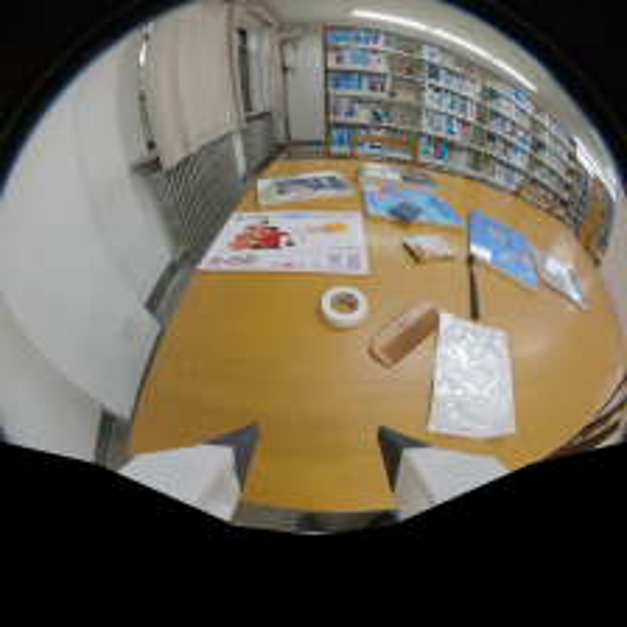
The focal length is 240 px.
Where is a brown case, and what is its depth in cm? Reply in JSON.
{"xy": [404, 334], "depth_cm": 31.9}
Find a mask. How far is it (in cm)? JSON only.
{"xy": [471, 373], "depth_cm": 27.5}
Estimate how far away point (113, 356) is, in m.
0.789
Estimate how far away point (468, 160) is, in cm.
193.0
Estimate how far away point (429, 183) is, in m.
0.635
